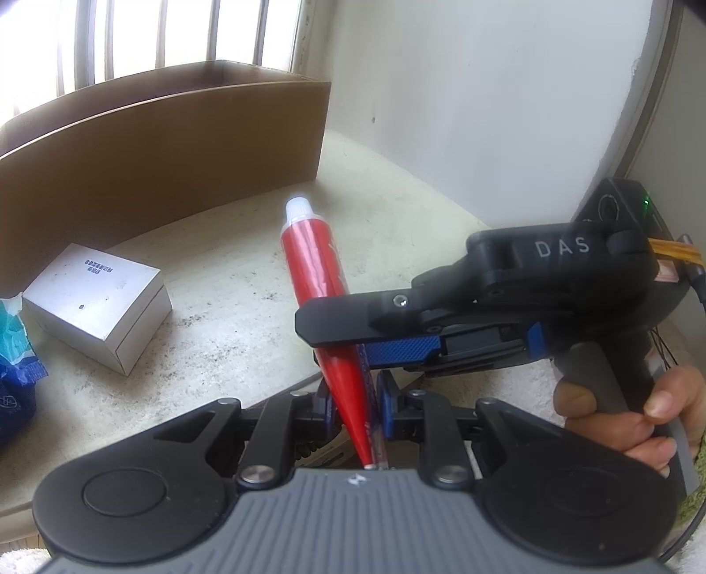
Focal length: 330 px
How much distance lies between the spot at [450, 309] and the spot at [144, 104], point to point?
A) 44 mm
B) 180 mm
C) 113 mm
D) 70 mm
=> B
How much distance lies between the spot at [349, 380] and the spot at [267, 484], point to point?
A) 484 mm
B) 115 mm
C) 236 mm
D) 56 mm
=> D
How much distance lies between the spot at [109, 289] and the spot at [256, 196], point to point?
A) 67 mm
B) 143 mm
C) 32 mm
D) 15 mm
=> B
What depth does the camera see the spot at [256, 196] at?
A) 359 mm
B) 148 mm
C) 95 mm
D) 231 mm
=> D
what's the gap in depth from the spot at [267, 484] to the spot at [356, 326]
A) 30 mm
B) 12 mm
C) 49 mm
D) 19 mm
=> C
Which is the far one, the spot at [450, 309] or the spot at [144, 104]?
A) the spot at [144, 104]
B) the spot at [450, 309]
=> A
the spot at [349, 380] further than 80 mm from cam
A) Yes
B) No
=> A
